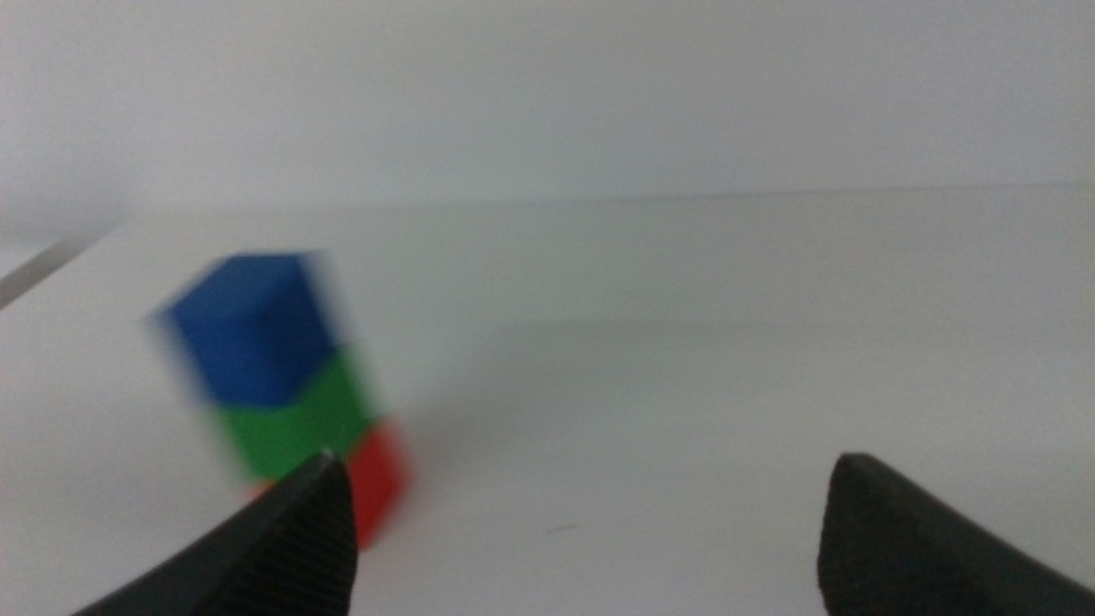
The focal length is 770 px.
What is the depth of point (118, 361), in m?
0.594
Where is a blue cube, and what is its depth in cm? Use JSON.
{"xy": [245, 317], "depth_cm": 31.8}
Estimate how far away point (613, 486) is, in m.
0.394
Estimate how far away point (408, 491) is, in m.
0.420
